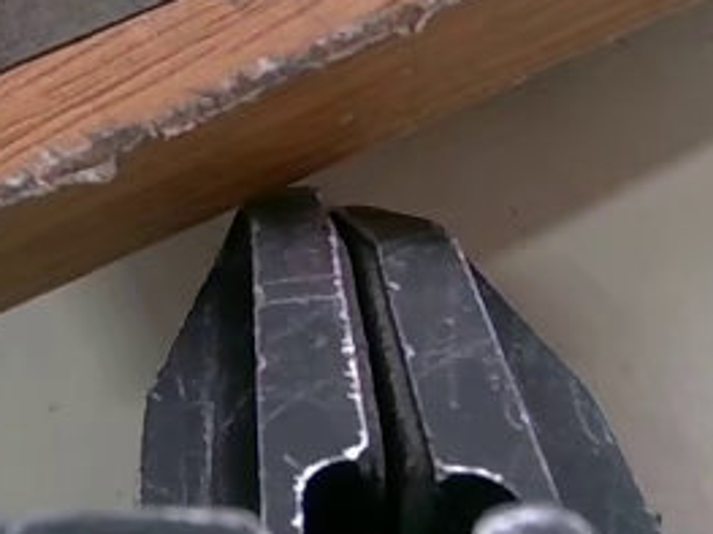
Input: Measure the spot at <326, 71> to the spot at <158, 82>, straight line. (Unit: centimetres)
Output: Close to 1.3 centimeters.
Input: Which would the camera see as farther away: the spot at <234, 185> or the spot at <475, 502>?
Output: The spot at <234, 185> is the farther one.
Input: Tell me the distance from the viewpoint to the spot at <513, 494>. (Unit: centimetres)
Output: It's 6.3 centimeters away.
